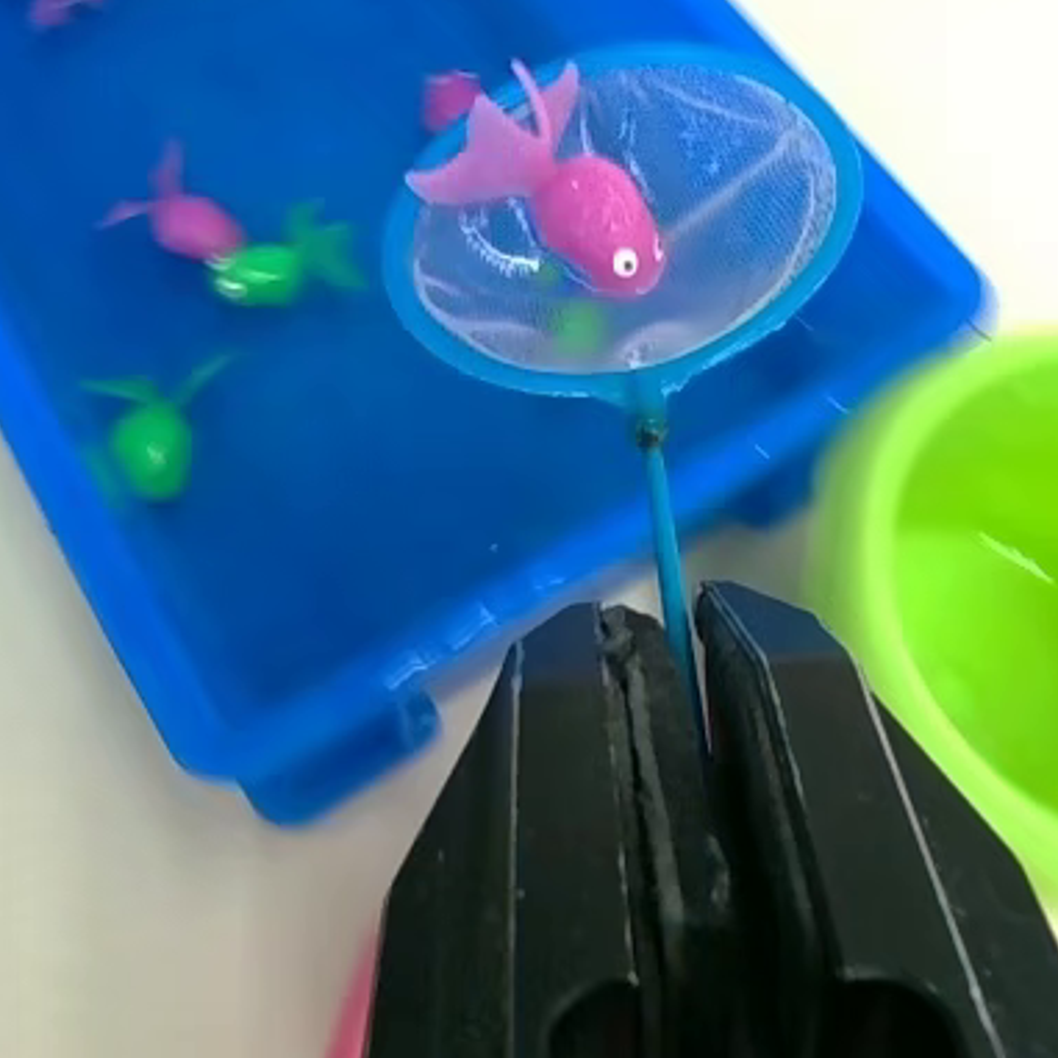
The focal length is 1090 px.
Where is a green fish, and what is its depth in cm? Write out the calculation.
Location: (267, 273)
Endpoints: (212, 271), (348, 243)
Size in the image = sqrt((348 - 212)^2 + (271 - 243)^2) = 139 px
Actual size: about 3.7 cm
Distance from the camera = focal length * actual size / size in the image = 1090 * 3.7 / 139 = 29.0 cm
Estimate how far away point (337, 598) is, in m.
0.26
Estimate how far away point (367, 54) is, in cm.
32.2
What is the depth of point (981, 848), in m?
0.06
